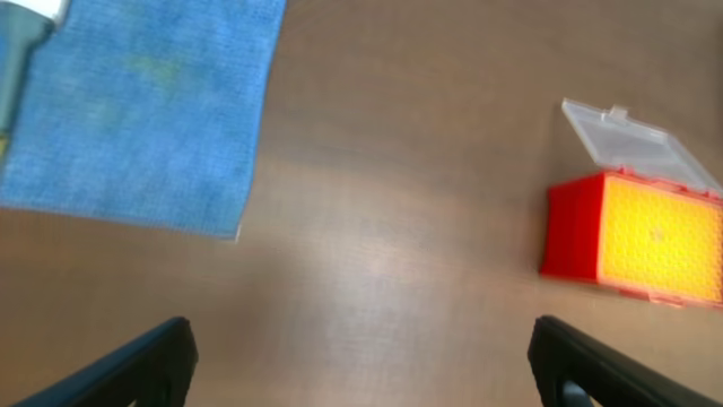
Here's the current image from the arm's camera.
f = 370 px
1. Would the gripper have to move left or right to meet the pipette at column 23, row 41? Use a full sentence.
Compared with the jaws, the pipette at column 23, row 41 is off to the left.
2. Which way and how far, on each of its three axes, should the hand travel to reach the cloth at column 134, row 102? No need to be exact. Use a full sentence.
The arm brings its fingertips to the cloth at column 134, row 102 by translating the gripper 17 cm to the left, 2 cm up and 18 cm forward.
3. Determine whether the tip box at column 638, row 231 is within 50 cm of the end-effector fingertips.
Yes
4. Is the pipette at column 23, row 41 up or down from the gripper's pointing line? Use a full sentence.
For pointing at the pipette at column 23, row 41, the required vertical shift in the end effector's frame is up.
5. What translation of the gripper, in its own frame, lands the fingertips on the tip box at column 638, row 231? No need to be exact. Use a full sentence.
In the gripper frame, the offset from the fingertips to the tip box at column 638, row 231 is 20 cm to the right, 7 cm down and 18 cm forward.
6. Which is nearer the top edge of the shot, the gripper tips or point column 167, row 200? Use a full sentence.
Point column 167, row 200 is nearer the top of the shot than the gripper tips.
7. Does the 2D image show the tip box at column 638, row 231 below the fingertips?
No.
